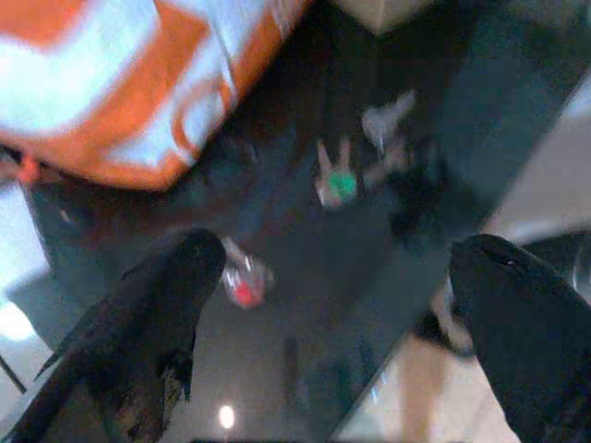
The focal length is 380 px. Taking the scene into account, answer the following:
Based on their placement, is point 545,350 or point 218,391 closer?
point 545,350

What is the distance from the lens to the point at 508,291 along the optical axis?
0.078 meters

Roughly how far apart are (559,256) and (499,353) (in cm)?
31.0

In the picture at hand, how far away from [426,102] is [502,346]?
270 mm

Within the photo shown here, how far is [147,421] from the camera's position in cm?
6.6

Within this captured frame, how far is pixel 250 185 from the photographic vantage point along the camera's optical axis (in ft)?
0.949

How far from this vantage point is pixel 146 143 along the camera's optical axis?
0.246 metres

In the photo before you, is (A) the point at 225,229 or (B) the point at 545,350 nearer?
(B) the point at 545,350

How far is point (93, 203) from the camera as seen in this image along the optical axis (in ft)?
0.946

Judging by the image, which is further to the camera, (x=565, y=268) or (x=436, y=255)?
(x=565, y=268)

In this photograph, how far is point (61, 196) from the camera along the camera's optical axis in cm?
29.1

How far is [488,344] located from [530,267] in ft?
0.063

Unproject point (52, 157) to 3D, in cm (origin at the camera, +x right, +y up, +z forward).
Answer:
(-15.7, 4.1, 23.6)

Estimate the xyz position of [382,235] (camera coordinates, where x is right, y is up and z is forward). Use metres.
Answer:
(0.061, -0.010, 0.274)

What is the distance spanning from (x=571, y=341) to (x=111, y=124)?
236 mm

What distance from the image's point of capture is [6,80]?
17.9cm

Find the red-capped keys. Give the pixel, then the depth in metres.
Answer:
(242, 281), 0.251 metres

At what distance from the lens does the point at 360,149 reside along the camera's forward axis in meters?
0.294
